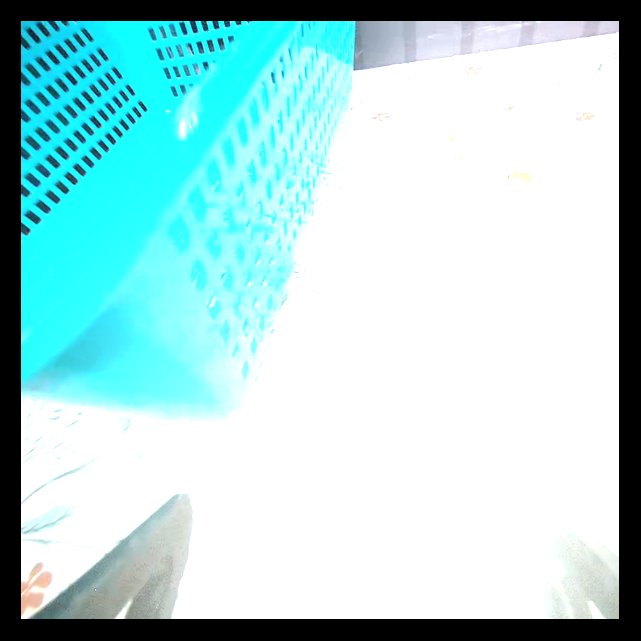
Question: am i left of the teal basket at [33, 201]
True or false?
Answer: false

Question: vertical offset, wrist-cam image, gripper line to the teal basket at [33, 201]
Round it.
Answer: up by 5 cm

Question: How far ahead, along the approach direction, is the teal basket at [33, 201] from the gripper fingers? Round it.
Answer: about 18 cm

